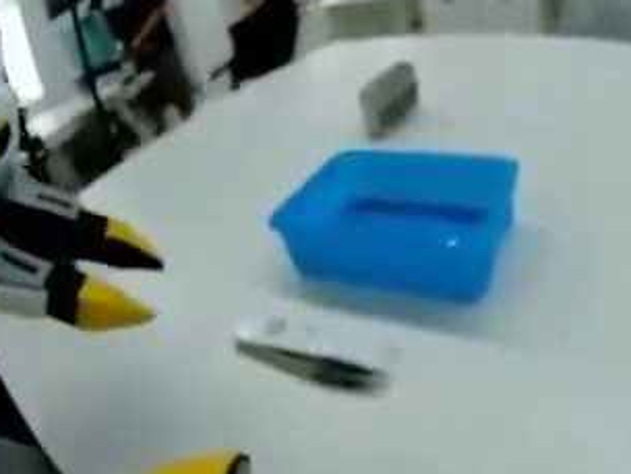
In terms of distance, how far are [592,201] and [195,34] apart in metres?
3.77

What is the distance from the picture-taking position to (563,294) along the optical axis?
26.1 cm

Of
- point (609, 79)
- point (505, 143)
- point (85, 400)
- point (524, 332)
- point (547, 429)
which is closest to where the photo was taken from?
point (547, 429)

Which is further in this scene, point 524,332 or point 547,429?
point 524,332

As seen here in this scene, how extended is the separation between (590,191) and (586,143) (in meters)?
0.11

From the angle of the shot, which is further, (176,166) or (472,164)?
(176,166)

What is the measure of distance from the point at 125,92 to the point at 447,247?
212.5 centimetres

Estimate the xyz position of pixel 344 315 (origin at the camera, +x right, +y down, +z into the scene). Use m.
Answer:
(0.020, 0.056, 0.310)

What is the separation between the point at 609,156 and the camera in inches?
15.00

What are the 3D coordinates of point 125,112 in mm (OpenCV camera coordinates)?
(-995, -601, 2019)

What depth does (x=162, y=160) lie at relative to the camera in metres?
0.72

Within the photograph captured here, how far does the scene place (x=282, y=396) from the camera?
268 millimetres

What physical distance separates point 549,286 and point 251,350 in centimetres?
21.7

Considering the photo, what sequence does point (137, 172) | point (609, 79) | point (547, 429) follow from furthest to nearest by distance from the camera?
point (137, 172), point (609, 79), point (547, 429)

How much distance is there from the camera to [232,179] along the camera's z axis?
1.846 ft

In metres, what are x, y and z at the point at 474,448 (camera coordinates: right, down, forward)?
(0.077, 0.112, 0.200)

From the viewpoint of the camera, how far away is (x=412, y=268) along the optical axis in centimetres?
28.6

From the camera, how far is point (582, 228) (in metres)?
0.31

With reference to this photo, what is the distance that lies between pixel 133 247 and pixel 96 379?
147 mm

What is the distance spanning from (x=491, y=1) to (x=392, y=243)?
95.87 inches

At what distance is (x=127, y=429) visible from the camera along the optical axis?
280 millimetres

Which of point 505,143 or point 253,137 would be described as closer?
point 505,143

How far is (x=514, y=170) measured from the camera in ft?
1.01
